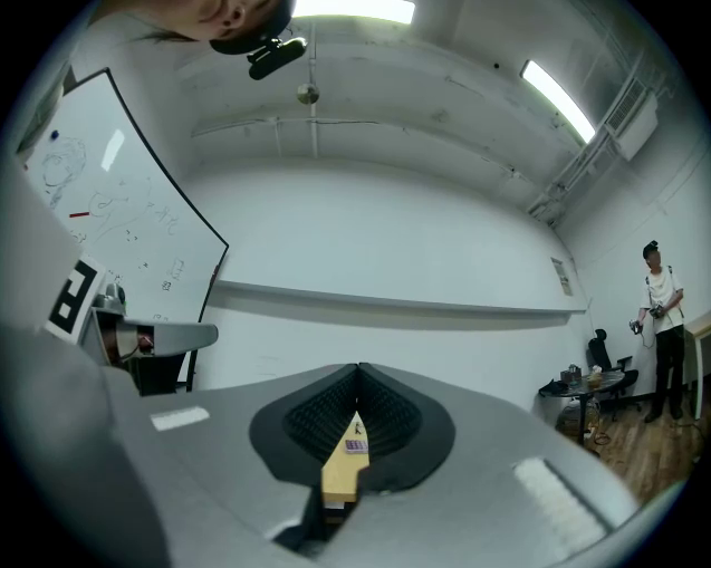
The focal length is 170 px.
Q: Any idea how far the spot at (x=445, y=286) is from the spot at (x=420, y=352), in cm? Tell me briefly.
A: It comes to 48.3 centimetres.
Q: camera to the spot at (x=445, y=286) distance pls
(in cm) Tell me briefly.
A: Estimated at 108.4 centimetres.
Q: Give me the range from the camera to the spot at (x=375, y=260). (in cm) Tell me briefly.
A: It's about 111.5 centimetres away.
